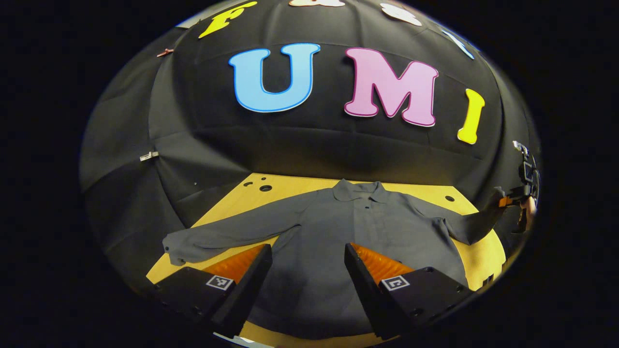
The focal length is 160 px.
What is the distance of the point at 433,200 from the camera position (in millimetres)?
484

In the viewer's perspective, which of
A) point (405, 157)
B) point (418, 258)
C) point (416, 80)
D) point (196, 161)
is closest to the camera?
point (418, 258)

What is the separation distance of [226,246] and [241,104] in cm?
53.1

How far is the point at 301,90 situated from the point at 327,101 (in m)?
0.096

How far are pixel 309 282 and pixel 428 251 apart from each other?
30.9 centimetres

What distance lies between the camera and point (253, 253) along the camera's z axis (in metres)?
0.126

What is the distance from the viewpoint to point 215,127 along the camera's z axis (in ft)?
1.816

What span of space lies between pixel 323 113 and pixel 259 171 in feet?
1.392

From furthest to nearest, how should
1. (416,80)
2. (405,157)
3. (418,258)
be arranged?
(405,157) → (416,80) → (418,258)

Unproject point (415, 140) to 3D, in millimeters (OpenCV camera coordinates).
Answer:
(402, -159, 472)

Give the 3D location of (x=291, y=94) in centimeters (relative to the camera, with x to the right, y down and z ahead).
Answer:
(-5.8, -31.3, 44.9)

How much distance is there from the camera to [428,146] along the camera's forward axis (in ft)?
1.557

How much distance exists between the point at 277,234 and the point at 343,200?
10.12 inches

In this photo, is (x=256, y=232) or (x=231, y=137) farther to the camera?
(x=231, y=137)

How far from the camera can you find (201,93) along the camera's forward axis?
0.445 meters

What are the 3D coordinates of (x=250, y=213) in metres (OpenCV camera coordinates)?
(-0.182, 0.127, 0.448)

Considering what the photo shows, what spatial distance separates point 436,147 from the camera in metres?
0.467

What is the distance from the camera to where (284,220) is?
0.423 metres

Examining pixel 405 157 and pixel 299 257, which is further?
pixel 405 157

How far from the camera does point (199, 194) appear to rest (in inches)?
25.03

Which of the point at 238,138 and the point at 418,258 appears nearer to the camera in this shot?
the point at 418,258

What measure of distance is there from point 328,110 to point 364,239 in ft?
1.499

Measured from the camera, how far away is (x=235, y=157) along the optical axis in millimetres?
656
